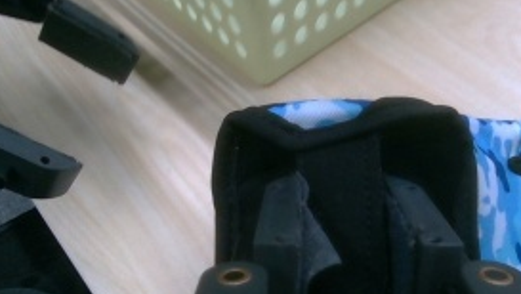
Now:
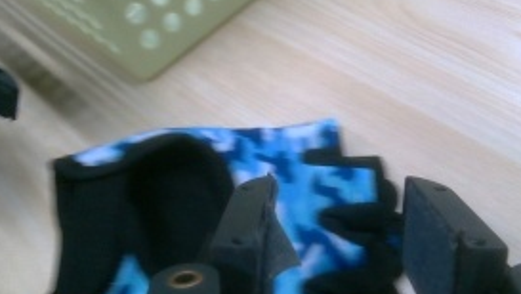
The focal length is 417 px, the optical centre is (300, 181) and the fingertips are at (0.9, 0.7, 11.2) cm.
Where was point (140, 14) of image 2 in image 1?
[280, 25]
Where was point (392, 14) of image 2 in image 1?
[504, 57]
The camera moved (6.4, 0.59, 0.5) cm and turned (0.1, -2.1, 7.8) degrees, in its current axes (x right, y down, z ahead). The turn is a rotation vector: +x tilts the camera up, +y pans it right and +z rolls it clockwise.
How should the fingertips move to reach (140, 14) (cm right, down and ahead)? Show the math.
Same point in image 1: (280, 25)
Lens distortion: small
Without the rotation = (280, 25) rotated by (-0.1, 2.1, -7.8) degrees = (274, 29)
Shift in x = 274 − 140 = 134 px
Pixels from centre = 274 − 300 = -26 px
Depth = (focal length × move right − pixels from centre × move ahead) / shift = (417 × 6.4 − (-26) × 0.5) / 134 = (2668.8 − (-13)) / 134 = 2681.8 / 134 = 20.0 cm
Right of the camera ≈ -7.8 cm
Down from the camera ≈ -8.1 cm
From the fingertips = (right, down, depth) − fingertips = (-7.8, -8.1, 20.0) − (0.9, 0.7, 11.2) = (-8.7, -8.8, 8.8) cm
Would closing now pinch that exact spot? no
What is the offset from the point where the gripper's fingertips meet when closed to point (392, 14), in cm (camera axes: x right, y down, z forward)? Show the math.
Same point in image 1: (504, 57)
Lens distortion: small
Without the rotation = (504, 57) rotated by (-0.1, 2.1, -7.8) degrees = (504, 28)
Shift in x = 504 − 392 = 112 px
Pixels from centre = 504 − 300 = 204 px
Depth = (focal length × move right − pixels from centre × move ahead) / shift = (417 × 6.4 − 204 × 0.5) / 112 = (2668.8 − 102) / 112 = 2566.8 / 112 = 22.9 cm
Right of the camera = (x − centre x) × depth / focal length = (392 − 300) × 22.9 / 417 = 5.1 cm
Down from the camera = (y − centre y) × depth / focal length = (14 − 181) × 22.9 / 417 = -9.2 cm
From the fingertips = (right, down, depth) − fingertips = (5.1, -9.2, 22.9) − (0.9, 0.7, 11.2) = (4.2, -9.9, 11.7) cm
Would closing now pinch that exact spot? no
